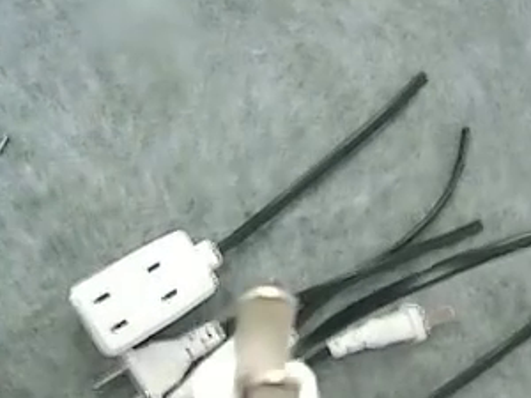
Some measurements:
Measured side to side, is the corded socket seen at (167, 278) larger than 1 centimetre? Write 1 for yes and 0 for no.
1
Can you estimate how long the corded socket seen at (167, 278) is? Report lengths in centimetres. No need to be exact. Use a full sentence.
The maximum extent of the corded socket seen at (167, 278) is roughly 6 centimetres.
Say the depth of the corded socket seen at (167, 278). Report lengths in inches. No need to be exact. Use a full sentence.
Looking through the camera, the corded socket seen at (167, 278) is about 12 inches away.
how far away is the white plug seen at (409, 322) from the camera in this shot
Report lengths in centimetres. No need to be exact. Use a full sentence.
The z-distance from the camera to the white plug seen at (409, 322) is 32 centimetres.
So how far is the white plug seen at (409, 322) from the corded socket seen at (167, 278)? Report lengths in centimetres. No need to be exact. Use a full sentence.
The distance separating the white plug seen at (409, 322) and the corded socket seen at (167, 278) is roughly 10 centimetres.
